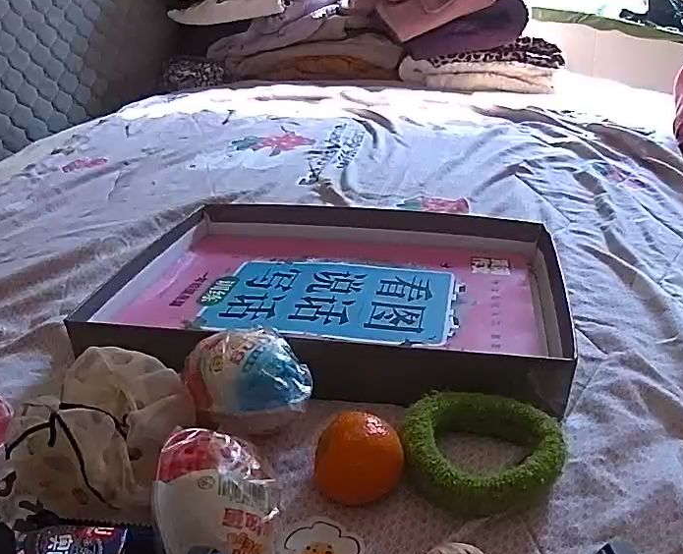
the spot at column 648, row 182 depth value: 69.3 cm
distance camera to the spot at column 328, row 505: 24.9 cm
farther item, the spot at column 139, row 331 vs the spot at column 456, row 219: The spot at column 456, row 219
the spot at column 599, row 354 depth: 35.3 cm
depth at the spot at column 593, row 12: 267.7 cm
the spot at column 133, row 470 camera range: 23.8 cm
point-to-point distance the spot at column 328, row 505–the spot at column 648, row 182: 63.5 cm
